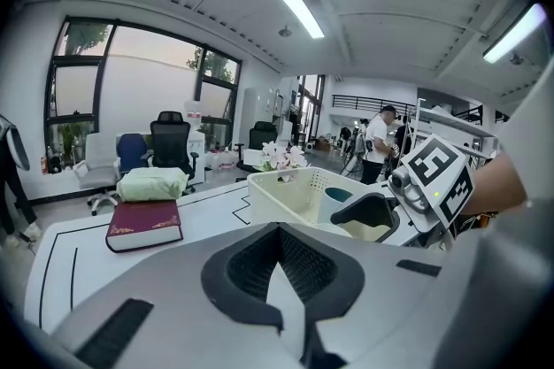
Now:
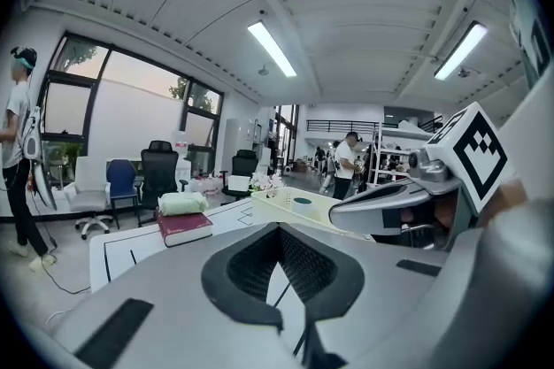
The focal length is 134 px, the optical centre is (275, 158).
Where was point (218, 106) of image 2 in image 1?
[235, 75]
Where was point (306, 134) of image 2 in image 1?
[331, 110]
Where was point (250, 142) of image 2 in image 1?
[270, 113]
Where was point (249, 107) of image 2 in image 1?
[269, 76]
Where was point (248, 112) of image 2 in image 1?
[268, 82]
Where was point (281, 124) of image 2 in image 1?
[305, 97]
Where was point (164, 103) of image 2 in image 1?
[176, 74]
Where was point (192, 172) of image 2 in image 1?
[208, 145]
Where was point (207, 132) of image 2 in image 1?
[224, 103]
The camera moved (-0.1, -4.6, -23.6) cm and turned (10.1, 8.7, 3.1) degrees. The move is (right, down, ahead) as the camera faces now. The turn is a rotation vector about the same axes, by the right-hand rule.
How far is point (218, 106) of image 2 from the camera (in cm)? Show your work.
In image 1: (235, 75)
Lens distortion: too large to triangulate
Depth by eye ≈ 313.1 cm
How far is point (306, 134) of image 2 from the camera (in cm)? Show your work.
In image 1: (331, 110)
Lens distortion: small
Corrected for the turn = (331, 110) rotated by (-10.1, -8.7, -3.1) degrees = (305, 135)
Parallax in x = 305 − 306 = -1 px, too small to triangulate
Depth by eye ≈ 523.2 cm
